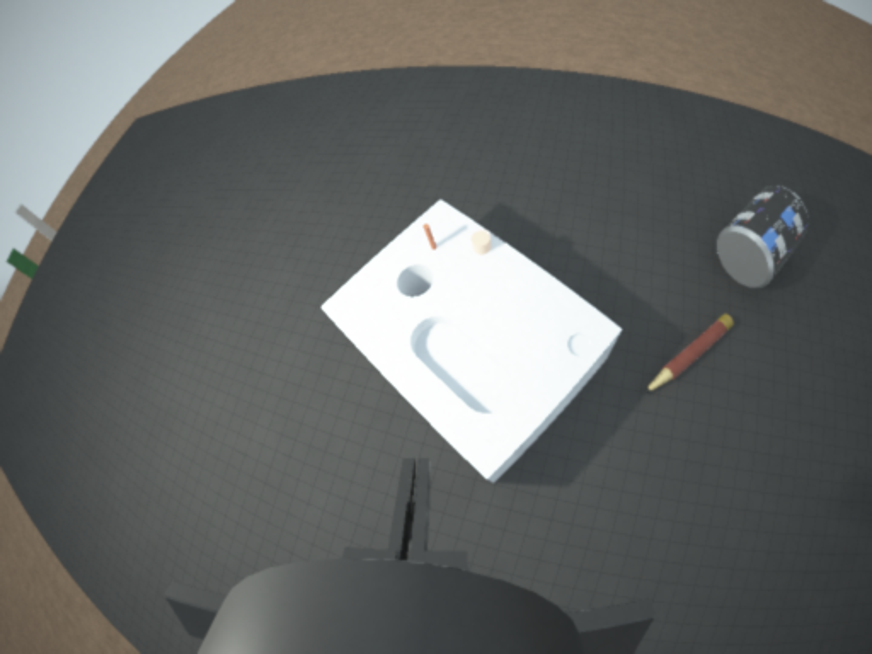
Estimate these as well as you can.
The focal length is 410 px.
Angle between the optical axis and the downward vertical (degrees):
27
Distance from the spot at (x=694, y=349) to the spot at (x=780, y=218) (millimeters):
173
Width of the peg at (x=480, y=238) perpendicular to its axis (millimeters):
17
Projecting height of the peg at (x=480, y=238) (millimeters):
15
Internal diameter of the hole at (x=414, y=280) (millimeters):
34
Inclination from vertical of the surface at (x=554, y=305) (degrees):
90
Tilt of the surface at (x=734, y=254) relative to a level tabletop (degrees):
90
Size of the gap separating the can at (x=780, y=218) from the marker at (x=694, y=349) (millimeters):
49
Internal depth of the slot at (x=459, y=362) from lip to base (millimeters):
16
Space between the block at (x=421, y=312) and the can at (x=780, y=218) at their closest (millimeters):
179
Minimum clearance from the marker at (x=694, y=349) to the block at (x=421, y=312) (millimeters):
48
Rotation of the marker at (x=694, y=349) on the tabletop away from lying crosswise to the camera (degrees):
30
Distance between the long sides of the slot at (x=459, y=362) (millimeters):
42
